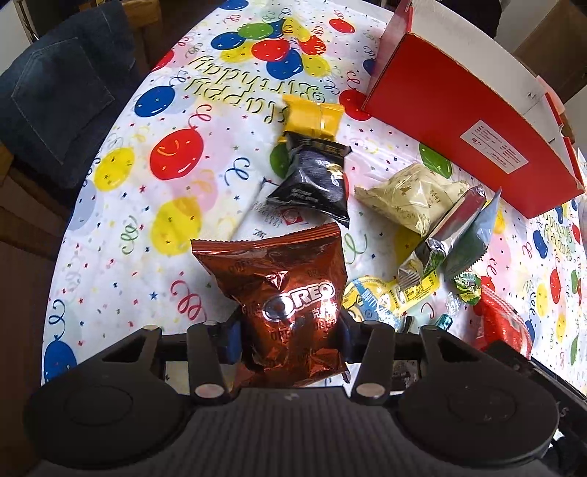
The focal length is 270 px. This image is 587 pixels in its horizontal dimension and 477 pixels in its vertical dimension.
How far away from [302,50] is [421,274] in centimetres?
28.0

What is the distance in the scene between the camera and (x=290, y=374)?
12.1 centimetres

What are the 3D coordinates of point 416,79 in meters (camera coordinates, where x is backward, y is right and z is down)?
(-0.192, 0.111, -0.145)

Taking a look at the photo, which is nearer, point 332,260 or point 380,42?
point 332,260

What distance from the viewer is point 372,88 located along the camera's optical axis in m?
0.23

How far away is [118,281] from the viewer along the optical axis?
0.17m

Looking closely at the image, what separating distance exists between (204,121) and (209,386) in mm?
221

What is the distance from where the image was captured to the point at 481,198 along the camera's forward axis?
193mm

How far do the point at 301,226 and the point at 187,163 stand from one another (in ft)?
0.35

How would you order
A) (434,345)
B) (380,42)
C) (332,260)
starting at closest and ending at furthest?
1. (434,345)
2. (332,260)
3. (380,42)

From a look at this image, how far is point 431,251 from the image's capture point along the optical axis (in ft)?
0.53

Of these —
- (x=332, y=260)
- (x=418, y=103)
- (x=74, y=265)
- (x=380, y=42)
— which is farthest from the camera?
(x=380, y=42)

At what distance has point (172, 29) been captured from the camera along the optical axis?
1.226 feet

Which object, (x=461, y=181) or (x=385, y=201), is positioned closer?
(x=385, y=201)

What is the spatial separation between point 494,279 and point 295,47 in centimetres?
34.1

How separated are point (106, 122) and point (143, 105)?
0.21m

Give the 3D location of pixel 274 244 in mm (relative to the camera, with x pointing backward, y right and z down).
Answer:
(-146, -8, 0)

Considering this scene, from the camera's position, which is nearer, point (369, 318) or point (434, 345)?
point (434, 345)

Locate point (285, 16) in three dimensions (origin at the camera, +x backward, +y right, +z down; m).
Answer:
(-0.277, -0.007, -0.308)

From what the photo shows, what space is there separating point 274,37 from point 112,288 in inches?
12.87

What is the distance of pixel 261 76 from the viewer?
0.25 meters

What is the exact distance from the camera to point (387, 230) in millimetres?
221

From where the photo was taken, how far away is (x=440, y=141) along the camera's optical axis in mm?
246
